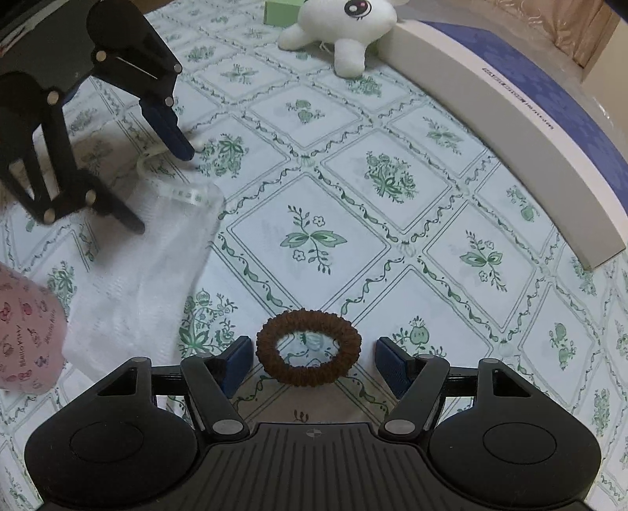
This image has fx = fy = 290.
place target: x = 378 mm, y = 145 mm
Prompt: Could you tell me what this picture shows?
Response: A black gripper reaches over a table with a green-and-white patterned cloth, where a brown hair tie, a white mesh pouch, a plush toy, a long box and a pink patterned item are laid out.

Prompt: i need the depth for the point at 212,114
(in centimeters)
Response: 23.0

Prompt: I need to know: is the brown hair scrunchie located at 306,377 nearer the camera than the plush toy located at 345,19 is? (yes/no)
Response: yes

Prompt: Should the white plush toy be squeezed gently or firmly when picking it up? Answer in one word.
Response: Gently

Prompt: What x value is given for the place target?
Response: The x value for the place target is 378 mm.

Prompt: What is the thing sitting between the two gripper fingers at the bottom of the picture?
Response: A brown hair tie

